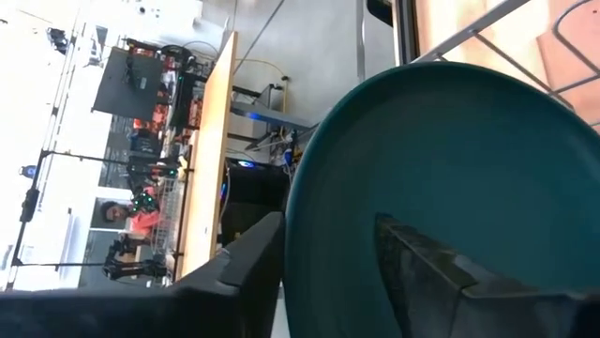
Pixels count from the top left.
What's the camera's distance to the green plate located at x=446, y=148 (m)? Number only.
0.137

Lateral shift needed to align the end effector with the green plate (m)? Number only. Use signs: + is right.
+0.055

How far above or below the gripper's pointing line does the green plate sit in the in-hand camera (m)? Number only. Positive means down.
-0.018

